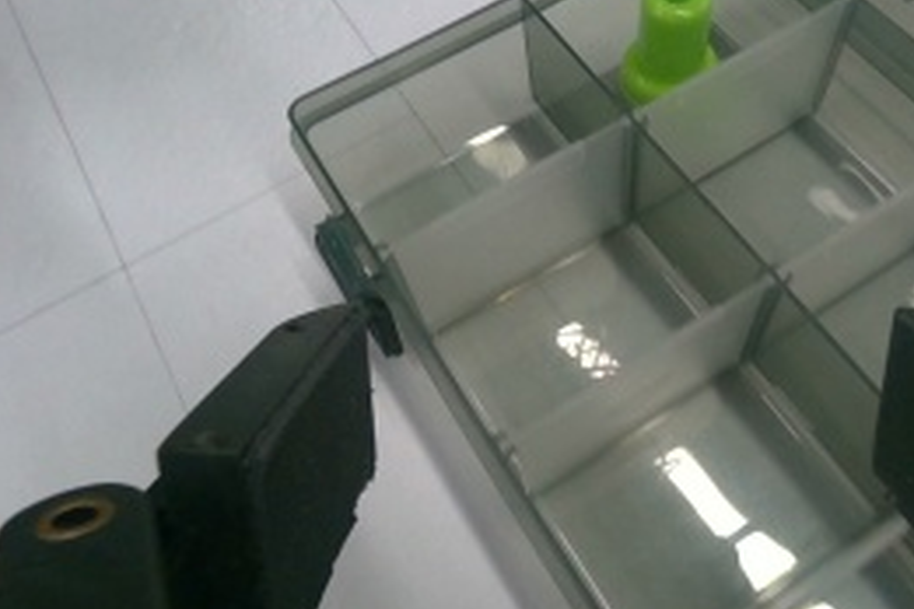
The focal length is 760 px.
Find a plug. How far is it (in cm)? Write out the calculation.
Location: (670, 33)
Endpoints: (635, 38), (712, 38)
Size in pixels = 712 − 635 = 77 px
Actual size ≈ 1.9 cm
Distance from the camera = focal length × actual size ÷ size in pixels = 760 × 1.9 ÷ 77 = 18.8 cm
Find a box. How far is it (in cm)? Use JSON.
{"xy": [516, 222], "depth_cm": 17.4}
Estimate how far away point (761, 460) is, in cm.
17.4
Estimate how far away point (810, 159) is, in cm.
20.9
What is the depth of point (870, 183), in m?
0.204
